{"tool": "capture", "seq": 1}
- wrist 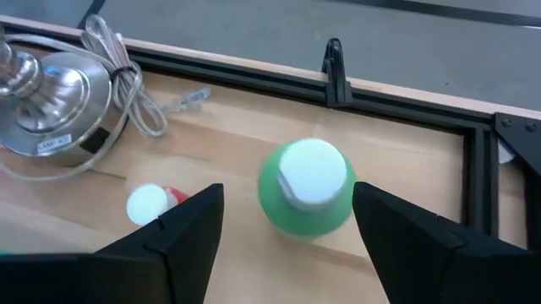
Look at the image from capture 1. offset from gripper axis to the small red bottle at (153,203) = left by 8.4 centimeters; down by 3.7 centimeters
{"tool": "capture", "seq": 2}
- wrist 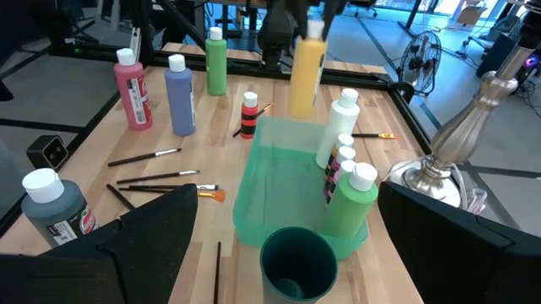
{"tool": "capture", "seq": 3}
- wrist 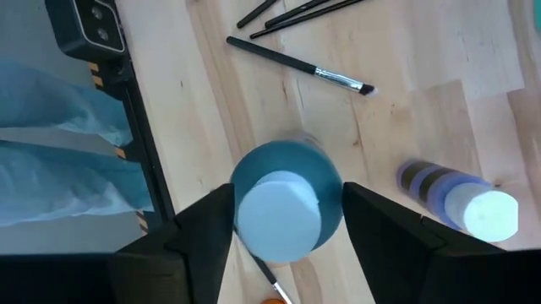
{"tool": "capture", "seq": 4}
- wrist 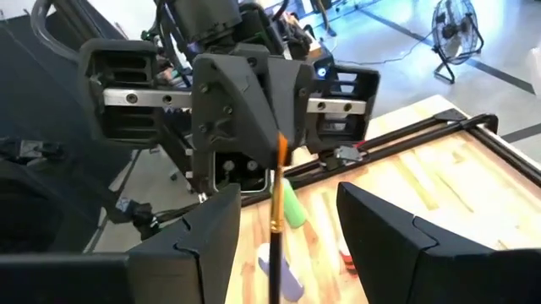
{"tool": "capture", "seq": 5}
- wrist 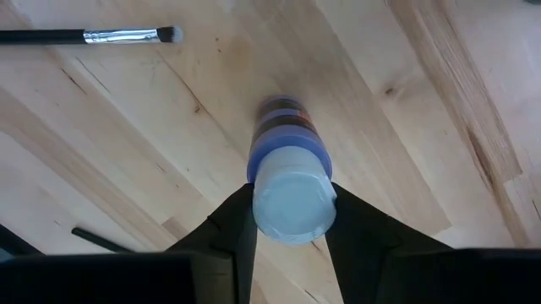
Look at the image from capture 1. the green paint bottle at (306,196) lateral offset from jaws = right by 0.4 centimeters
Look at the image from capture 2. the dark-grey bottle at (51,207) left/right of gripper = left
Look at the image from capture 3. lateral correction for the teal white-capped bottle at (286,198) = left by 0.5 centimeters
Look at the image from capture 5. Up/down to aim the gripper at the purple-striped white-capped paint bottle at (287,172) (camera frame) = up
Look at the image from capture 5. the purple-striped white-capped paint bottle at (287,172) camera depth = 8.5 centimeters
